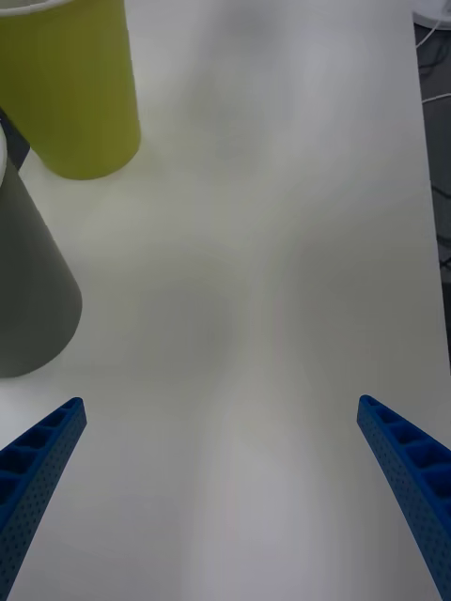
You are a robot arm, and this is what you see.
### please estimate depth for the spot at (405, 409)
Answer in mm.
Its depth is about 407 mm.

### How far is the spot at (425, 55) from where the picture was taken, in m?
The spot at (425, 55) sits about 1.838 m away.

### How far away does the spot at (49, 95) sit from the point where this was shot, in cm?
The depth is 39.9 cm.

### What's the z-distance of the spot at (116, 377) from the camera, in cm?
The spot at (116, 377) sits about 41.7 cm away.

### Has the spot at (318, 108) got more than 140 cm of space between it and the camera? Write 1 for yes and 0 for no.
0

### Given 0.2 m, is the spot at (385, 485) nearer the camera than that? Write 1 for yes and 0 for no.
0

